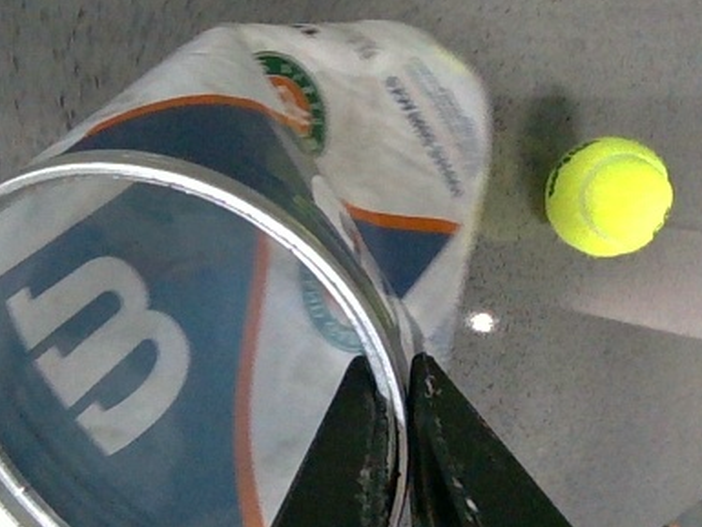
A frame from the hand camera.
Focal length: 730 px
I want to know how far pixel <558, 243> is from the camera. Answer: 460 mm.
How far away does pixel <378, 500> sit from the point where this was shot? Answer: 74 mm.
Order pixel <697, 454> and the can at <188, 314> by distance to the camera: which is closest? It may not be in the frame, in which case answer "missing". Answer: The can at <188, 314>.
